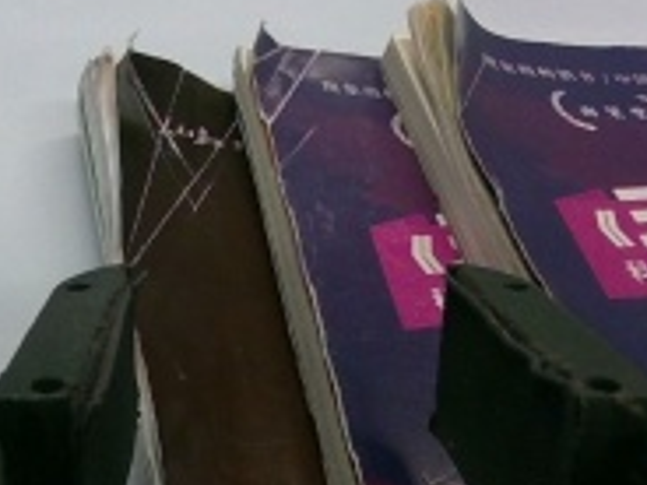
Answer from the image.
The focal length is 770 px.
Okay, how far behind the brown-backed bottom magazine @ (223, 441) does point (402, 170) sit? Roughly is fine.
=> 4 centimetres.
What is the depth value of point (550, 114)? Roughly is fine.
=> 17 centimetres.
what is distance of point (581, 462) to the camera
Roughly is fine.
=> 7 centimetres.
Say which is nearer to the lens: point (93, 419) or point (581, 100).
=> Point (93, 419).
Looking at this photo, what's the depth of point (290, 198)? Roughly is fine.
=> 15 centimetres.
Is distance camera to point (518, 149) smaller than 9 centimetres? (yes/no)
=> No.
